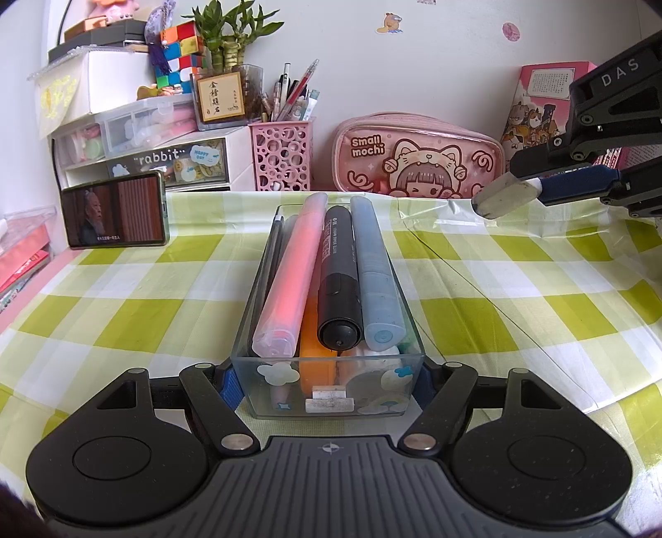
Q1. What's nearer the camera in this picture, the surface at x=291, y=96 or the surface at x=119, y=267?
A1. The surface at x=119, y=267.

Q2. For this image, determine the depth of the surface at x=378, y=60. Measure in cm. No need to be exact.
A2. 33 cm.

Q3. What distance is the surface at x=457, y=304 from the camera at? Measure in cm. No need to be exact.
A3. 20 cm.

